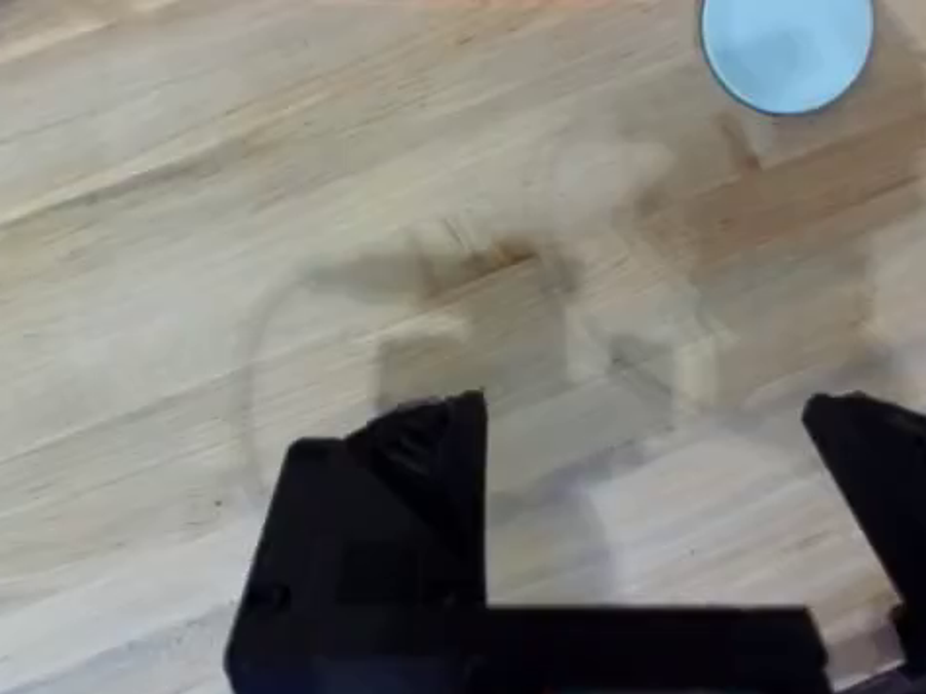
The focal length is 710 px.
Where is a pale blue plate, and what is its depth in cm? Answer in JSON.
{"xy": [786, 47], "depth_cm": 47.0}
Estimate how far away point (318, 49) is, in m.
0.454
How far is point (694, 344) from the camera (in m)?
0.479
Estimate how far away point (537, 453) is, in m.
0.474
